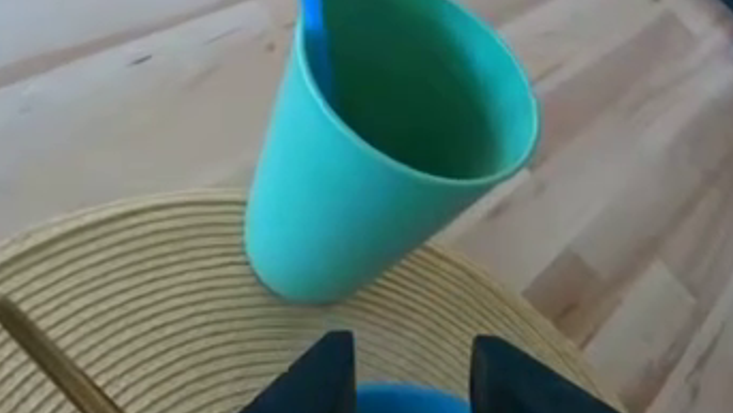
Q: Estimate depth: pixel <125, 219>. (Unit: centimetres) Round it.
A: Somewhere near 30 cm.
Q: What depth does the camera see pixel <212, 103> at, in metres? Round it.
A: 0.36 m.
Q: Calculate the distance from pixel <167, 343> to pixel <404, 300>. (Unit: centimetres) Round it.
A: The distance is about 12 cm.
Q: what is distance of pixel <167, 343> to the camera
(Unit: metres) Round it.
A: Pixel <167, 343> sits about 0.28 m away.
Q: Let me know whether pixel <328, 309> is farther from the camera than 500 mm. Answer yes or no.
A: No
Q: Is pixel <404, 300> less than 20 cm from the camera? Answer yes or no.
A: No
